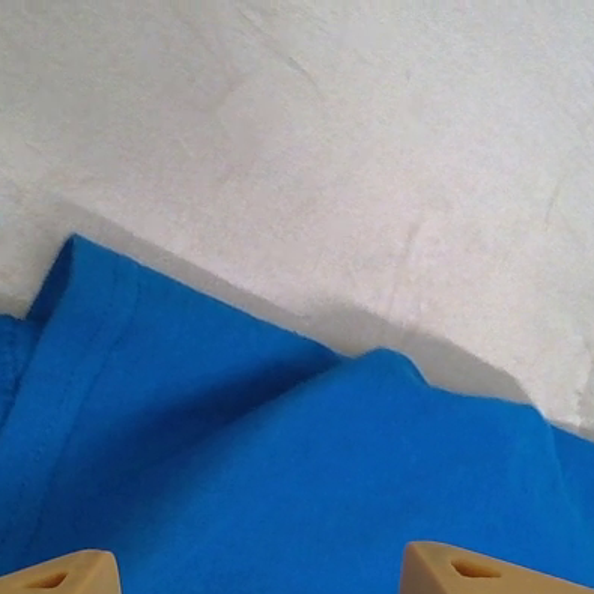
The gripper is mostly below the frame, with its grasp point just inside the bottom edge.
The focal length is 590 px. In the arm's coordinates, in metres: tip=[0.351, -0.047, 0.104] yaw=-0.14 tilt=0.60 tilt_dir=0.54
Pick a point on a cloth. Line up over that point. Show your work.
Cloth: pixel (271, 481)
Where the gripper would land: (114, 452)
Error right in the image ≈ 0.044 m
Error up in the image ≈ -0.010 m
Image right, in the arm's axes = (cos(yaw), sin(yaw)) = (cos(-0.14), sin(-0.14)) = (0.990, -0.140)
Image up, in the arm's axes = (-sin(yaw), cos(yaw)) = (0.140, 0.990)
Move = error right * image right + error up * image up = 0.044 * (0.990, -0.140) + (-0.010) * (0.140, 0.990) = (0.042, -0.016) m
New position = tip + move = (0.351, -0.047) + (0.042, -0.016) = (0.393, -0.063) m
Distance to move = sqrt(0.042^2 + (-0.016)^2) = 0.045 m
Lined up before moving (within 0.02 m)? 0.045 >= 0.02, so no
